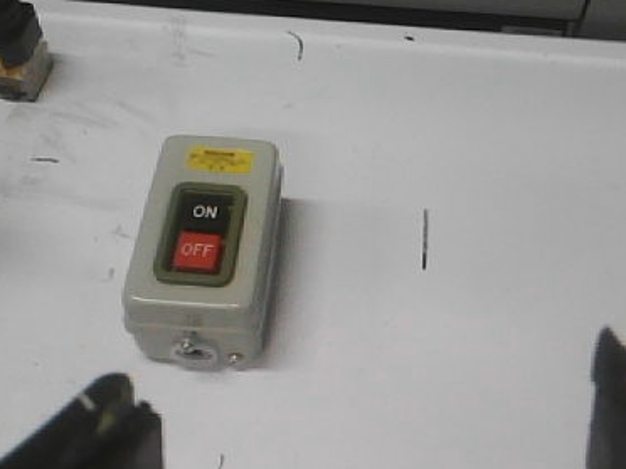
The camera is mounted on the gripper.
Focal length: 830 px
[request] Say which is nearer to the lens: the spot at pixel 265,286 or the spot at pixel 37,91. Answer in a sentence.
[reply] That's the spot at pixel 265,286.
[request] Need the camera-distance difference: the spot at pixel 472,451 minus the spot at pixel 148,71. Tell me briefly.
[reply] Estimated -136 mm.
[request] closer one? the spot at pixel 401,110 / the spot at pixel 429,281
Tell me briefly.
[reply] Going with the spot at pixel 429,281.
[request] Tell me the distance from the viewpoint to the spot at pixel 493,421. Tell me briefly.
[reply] Maybe 365 mm.
